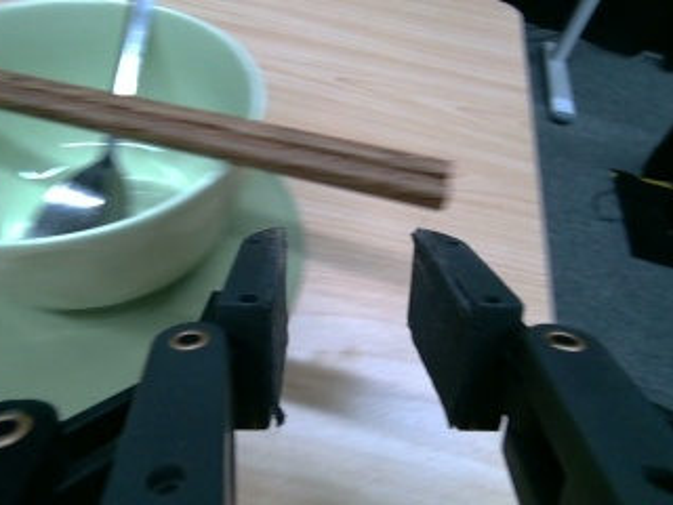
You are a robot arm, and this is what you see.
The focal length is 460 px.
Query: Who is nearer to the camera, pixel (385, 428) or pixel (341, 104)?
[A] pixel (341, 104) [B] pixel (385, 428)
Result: [B] pixel (385, 428)
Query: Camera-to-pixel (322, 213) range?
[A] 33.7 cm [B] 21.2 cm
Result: [B] 21.2 cm
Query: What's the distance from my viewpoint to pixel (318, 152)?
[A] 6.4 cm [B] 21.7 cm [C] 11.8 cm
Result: [C] 11.8 cm
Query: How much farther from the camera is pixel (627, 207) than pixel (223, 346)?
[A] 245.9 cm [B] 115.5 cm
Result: [B] 115.5 cm
